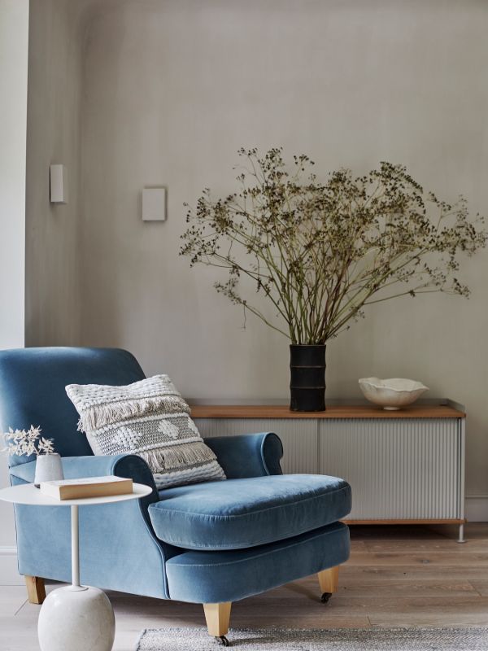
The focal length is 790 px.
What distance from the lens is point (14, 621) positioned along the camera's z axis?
104 inches

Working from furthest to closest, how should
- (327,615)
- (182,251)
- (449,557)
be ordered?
(182,251)
(449,557)
(327,615)

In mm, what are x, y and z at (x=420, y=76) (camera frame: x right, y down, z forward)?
(918, -1294, 4113)

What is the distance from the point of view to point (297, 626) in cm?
258

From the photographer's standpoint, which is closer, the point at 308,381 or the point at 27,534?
the point at 27,534

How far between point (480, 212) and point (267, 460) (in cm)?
190

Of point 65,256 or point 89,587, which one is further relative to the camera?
point 65,256

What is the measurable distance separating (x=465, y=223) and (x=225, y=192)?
1.24 meters

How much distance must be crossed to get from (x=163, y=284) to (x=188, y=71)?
1117mm

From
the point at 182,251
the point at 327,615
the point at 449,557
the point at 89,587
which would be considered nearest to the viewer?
the point at 89,587

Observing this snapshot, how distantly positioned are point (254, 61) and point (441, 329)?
1.70 metres

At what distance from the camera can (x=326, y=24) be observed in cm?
411

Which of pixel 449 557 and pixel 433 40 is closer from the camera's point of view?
pixel 449 557

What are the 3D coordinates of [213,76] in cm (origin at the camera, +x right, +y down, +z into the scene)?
(-16, -130, 412)

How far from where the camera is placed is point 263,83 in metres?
4.12

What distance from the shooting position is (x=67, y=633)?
2129 mm

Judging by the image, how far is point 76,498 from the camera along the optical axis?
7.02 ft

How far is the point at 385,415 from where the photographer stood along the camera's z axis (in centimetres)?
362

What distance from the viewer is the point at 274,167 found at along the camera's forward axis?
397 centimetres

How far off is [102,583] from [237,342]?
1.78m

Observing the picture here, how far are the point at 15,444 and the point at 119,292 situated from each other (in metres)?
1.49

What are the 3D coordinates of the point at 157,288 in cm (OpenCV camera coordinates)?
(-45, -19, 413)

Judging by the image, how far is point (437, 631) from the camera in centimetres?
251
